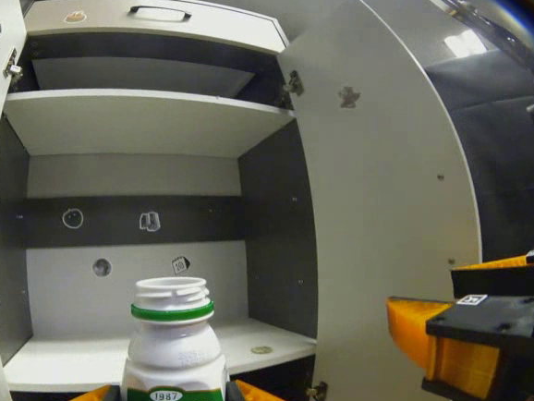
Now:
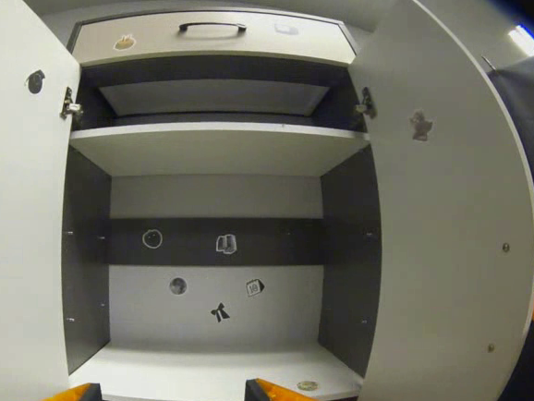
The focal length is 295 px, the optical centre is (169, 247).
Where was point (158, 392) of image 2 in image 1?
[108, 374]
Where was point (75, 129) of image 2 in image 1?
[11, 91]
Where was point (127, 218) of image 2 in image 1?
[46, 198]
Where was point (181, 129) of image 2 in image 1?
[121, 96]
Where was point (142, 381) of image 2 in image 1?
[82, 368]
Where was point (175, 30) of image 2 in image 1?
[126, 10]
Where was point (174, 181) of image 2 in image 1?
[95, 159]
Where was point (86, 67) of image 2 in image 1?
[32, 36]
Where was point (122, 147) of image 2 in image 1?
[54, 115]
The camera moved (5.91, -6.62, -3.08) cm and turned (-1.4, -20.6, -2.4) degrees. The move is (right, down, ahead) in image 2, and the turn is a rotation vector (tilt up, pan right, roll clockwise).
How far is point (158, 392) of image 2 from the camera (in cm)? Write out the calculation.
Same point in image 1: (108, 374)
Lens distortion: too large to triangulate
Depth by eye ~ 40.6 cm
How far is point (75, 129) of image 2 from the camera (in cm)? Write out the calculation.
Same point in image 1: (11, 91)
Lens distortion: too large to triangulate
Depth by eye ~ 43.6 cm
